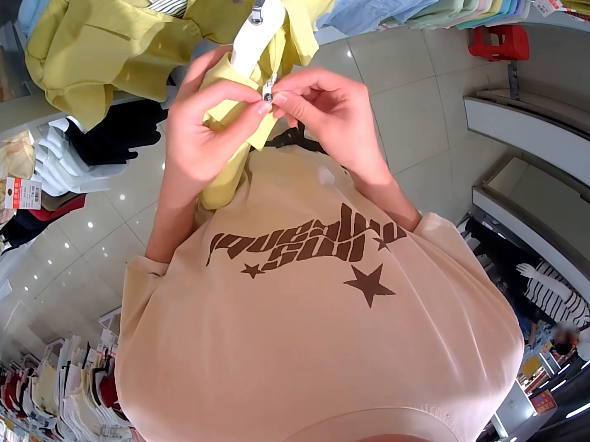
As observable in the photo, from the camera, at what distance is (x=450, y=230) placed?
14.53 inches

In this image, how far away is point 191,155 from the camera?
0.22 metres

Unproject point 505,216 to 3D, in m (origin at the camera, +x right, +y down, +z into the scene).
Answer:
(2.167, -0.064, 1.954)

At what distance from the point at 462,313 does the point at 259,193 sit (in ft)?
0.89

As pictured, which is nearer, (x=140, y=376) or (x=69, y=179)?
(x=140, y=376)

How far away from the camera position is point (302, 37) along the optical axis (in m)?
0.24

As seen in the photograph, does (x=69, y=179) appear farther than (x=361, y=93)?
Yes

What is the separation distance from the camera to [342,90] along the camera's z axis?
0.729ft

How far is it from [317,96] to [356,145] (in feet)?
0.24

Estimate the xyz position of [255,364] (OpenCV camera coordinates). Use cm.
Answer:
(-2.8, 10.3, 16.0)

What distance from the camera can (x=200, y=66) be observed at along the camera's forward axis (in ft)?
0.68

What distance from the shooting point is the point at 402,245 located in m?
0.26

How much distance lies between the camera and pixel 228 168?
0.28 m

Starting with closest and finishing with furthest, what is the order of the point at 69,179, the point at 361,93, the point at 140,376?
the point at 140,376 < the point at 361,93 < the point at 69,179

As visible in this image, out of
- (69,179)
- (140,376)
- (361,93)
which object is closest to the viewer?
(140,376)

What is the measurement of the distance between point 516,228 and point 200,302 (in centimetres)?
279.2

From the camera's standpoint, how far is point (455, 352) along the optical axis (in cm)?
16.3

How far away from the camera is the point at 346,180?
1.175ft

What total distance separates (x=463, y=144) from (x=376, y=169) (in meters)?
2.11

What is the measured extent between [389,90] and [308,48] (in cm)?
147.4

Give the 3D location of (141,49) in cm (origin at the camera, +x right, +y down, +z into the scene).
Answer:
(-26.2, -29.8, 30.1)

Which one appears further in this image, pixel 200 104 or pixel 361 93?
pixel 361 93

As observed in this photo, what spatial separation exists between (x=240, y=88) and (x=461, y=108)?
213.3 centimetres
